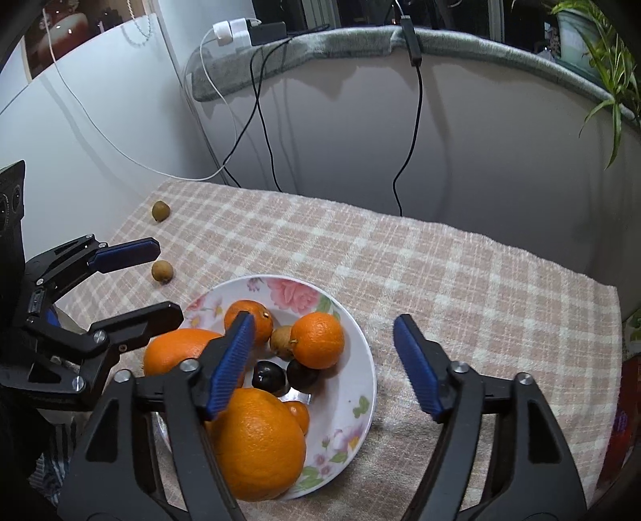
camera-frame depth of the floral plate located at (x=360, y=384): 13.8 cm
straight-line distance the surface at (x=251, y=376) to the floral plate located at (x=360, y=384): 8.9 cm
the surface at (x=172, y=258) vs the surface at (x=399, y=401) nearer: the surface at (x=399, y=401)
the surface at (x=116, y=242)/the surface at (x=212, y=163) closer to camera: the surface at (x=116, y=242)
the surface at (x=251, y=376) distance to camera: 17.4 cm
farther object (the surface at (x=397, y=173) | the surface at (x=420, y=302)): the surface at (x=397, y=173)
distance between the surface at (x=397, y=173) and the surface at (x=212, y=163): 46.5 cm
